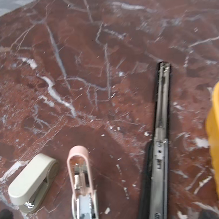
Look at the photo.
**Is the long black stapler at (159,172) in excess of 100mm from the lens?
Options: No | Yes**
Yes

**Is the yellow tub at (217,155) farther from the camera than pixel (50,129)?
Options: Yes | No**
No

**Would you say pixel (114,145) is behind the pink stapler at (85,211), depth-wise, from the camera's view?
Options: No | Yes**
Yes

